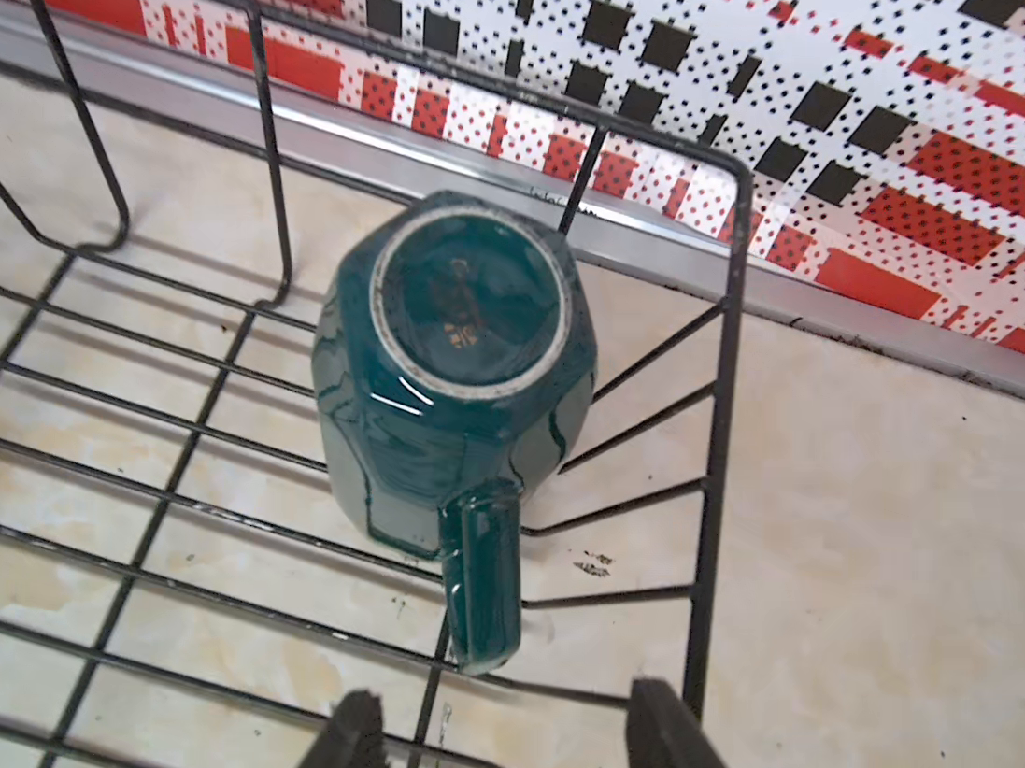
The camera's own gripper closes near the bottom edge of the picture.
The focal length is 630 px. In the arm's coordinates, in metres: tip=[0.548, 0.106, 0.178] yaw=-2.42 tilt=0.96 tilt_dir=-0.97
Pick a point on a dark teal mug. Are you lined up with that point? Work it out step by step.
Dark teal mug: pixel (449, 376)
Going straight down, the gripper lands at: (429, 734)
Error right in the image ≈ -0.007 m (measured in the arm's xy plane; from this camera angle, the point appears right of the landing spot)
Error up in the image ≈ 0.065 m
Image right, in the arm's axes = (cos(yaw), sin(yaw)) = (cos(-2.42), sin(-2.42)) = (-0.751, -0.661)
Image up, in the arm's axes = (-sin(yaw), cos(yaw)) = (0.661, -0.751)
Move = error right × image right + error up × image up = -0.007 × (-0.751, -0.661) + 0.065 × (0.661, -0.751) = (0.048, -0.044) m
Goal = tip + move = (0.548, 0.106) + (0.048, -0.044) = (0.596, 0.062) m
Distance to move = √(0.048² + (-0.044)²) = 0.065 m
Lined up (within 0.02 m)? 0.065 ≥ 0.02, so no
